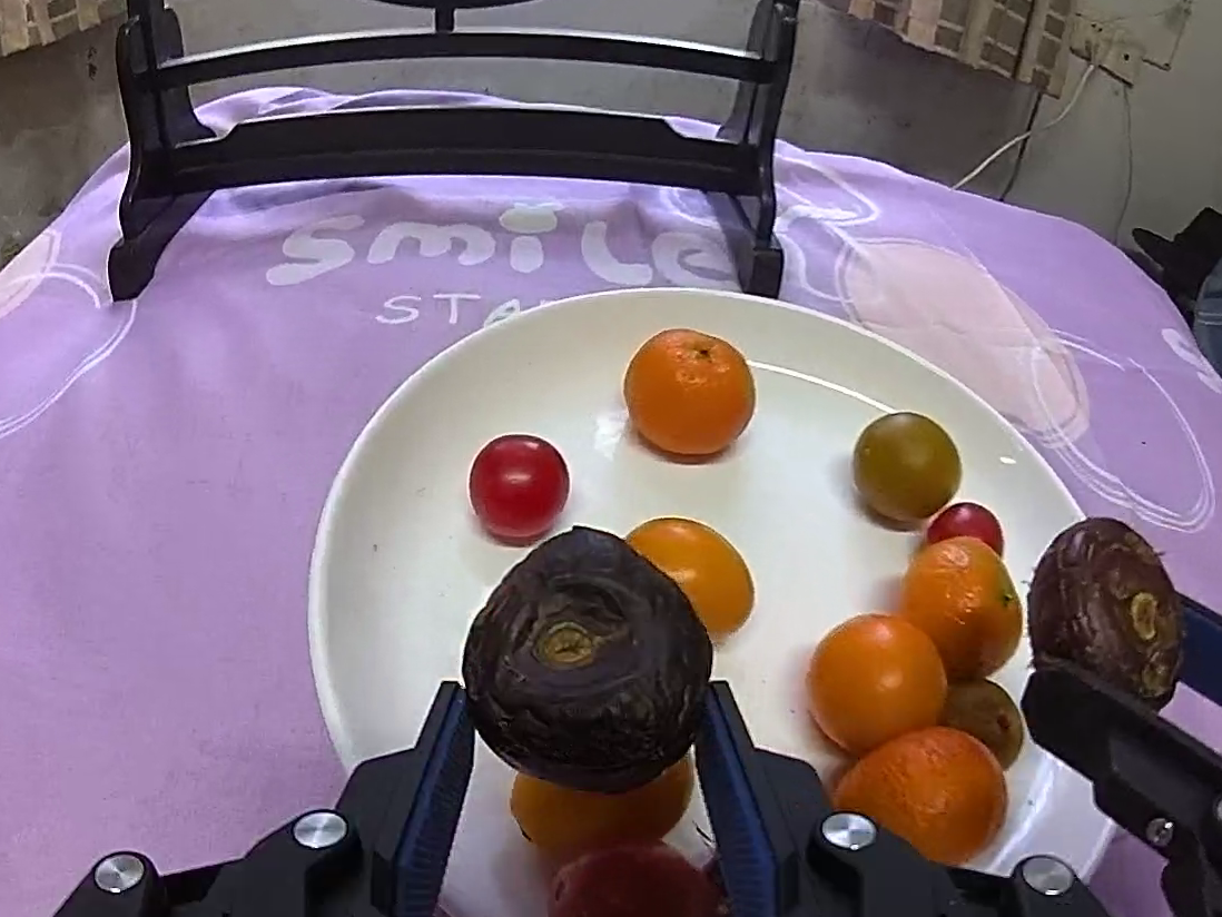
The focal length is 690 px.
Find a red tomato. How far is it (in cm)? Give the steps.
Pixel: (518, 486)
Opposite edges: (492, 538), (541, 439)
Size in the image = sqrt((541 - 492)**2 + (538 - 439)**2) = 110 px
Physical size ~ 3.3 cm
Depth = focal length * physical size / size in the image = 690 * 3.3 / 110 = 20.7 cm
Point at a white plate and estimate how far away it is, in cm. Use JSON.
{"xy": [414, 424], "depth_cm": 20.9}
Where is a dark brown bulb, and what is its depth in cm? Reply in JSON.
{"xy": [589, 657], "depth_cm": 11.0}
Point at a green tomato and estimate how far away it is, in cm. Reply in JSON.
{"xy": [907, 466], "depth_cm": 21.0}
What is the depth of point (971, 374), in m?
0.30
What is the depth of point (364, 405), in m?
0.24
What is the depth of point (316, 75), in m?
0.77
